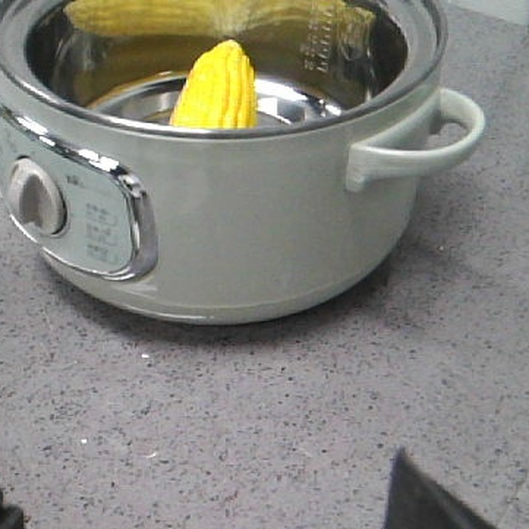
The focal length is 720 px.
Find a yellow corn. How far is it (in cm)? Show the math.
Position in the image: (217, 88)
Endpoints: (183, 84), (255, 84)
Span in pixels = 255 - 183 = 72 px
True span ≈ 4.3 cm
Distance from the camera = focal length * true span / span in pixels = 720 * 4.3 / 72 = 43.0 cm
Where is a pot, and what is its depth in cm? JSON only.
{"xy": [235, 219], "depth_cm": 33.4}
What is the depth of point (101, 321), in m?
0.417
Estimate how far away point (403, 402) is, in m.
0.377
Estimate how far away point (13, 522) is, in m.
0.109
